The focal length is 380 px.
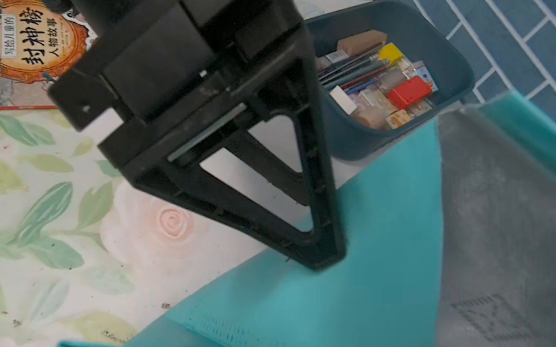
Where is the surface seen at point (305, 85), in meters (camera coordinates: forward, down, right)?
(0.117, -0.024, 0.008)

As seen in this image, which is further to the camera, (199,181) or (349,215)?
(349,215)

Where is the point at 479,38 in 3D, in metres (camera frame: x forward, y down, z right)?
(0.625, -0.188, 0.296)

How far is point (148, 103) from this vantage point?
102mm

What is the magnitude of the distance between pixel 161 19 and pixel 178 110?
23 mm

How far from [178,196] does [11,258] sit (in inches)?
9.40

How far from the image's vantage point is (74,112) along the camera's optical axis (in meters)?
0.104

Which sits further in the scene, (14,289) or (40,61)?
(40,61)

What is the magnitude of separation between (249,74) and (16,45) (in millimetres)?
374

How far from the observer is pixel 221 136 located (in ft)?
0.390

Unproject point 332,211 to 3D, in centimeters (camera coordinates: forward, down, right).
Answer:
(13.5, 1.2, 1.8)

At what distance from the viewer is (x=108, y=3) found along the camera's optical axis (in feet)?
0.356

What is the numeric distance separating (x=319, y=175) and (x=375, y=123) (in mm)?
338

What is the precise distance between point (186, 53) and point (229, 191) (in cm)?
4.9

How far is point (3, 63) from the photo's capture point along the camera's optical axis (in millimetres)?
348

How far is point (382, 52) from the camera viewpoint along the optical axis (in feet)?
1.827

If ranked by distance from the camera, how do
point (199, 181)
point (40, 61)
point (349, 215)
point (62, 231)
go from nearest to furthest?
point (199, 181) < point (349, 215) < point (62, 231) < point (40, 61)

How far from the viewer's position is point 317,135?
0.123 m

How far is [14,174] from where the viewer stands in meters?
0.304

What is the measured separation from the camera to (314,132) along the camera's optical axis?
0.124 meters

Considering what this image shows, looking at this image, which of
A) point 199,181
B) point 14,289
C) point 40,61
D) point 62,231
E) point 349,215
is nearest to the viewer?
point 199,181

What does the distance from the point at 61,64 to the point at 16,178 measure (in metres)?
0.129
